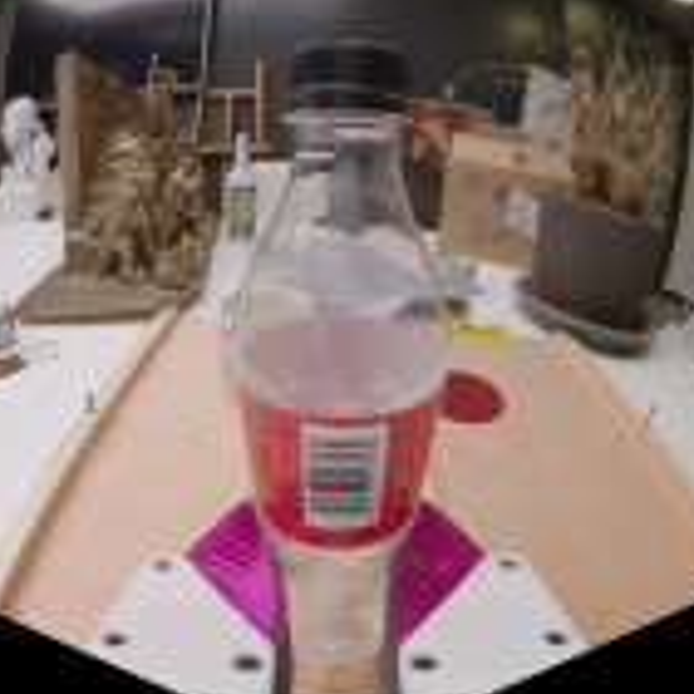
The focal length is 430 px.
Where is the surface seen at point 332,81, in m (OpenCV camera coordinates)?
(-0.003, -0.052, 0.073)

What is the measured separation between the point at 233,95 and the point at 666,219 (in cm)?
364.3

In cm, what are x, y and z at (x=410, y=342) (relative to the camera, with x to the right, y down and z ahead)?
(1.2, -0.1, 8.2)

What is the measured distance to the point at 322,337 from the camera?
3.09 inches

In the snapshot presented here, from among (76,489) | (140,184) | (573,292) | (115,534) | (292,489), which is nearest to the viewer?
(292,489)

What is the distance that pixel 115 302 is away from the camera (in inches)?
19.48

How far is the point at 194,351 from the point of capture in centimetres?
46.9

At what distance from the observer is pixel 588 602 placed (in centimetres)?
21.7

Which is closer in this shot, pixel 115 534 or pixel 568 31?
pixel 115 534

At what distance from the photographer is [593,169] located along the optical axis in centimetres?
53.4

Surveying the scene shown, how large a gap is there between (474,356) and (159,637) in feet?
1.618

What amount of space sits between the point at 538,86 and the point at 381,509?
245.9 cm

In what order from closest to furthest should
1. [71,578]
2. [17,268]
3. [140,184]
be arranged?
1. [71,578]
2. [140,184]
3. [17,268]

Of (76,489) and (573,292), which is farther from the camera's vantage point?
(573,292)

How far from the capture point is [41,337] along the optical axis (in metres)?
0.458

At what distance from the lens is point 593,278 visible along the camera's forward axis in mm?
544

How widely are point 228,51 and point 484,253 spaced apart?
203.5 centimetres

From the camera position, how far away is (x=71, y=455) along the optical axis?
0.272 meters

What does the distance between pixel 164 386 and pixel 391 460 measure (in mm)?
366

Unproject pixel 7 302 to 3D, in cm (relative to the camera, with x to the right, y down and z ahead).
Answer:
(-43.0, -5.0, 41.5)

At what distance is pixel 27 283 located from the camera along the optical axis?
61.4 centimetres

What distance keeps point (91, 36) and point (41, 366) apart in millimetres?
2536

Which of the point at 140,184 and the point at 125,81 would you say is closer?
the point at 140,184
